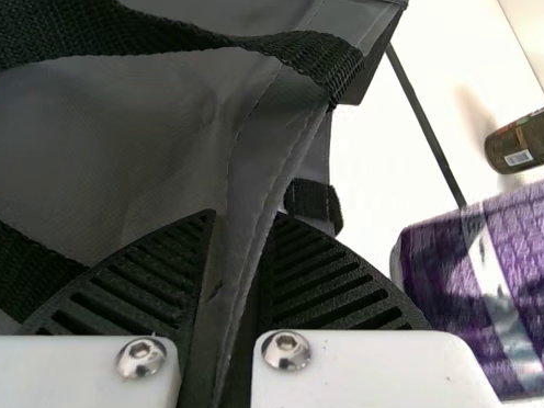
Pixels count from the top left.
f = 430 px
Using depth, how far is pixel (217, 17) from pixel (384, 161)? Tell me briefly. That's roughly 30.5 cm.
Compute the depth of pixel (384, 161) in camera coordinates. Tell me briefly. About 48.8 cm.
Which is nearer to the camera, would you say: pixel (450, 202) or pixel (217, 17)? Tell me briefly. Pixel (217, 17) is the nearer one.
depth of pixel (381, 241)
Tell me briefly. I'd estimate 45.7 cm.
Estimate the camera's range to pixel (508, 95). Tell me briefly. Roughly 63.8 cm from the viewpoint.
Can you tell how far pixel (464, 135) is from the camera? Tell me briefly. Roughly 56.7 cm from the viewpoint.
what is distance of pixel (401, 120) to the camera
Tell me briefly. It's roughly 51.9 cm from the lens.
